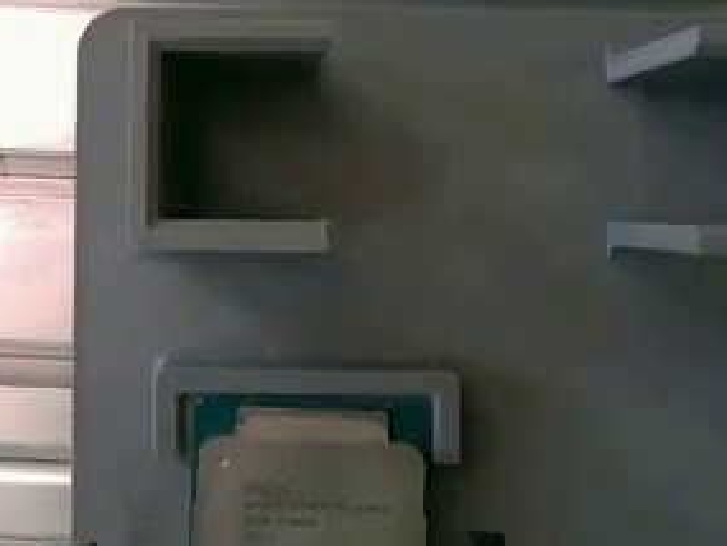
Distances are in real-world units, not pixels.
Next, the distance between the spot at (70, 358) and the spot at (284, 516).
I get 5.6 cm.
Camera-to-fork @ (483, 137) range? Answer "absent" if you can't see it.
absent
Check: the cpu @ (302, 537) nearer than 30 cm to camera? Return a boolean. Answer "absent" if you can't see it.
true
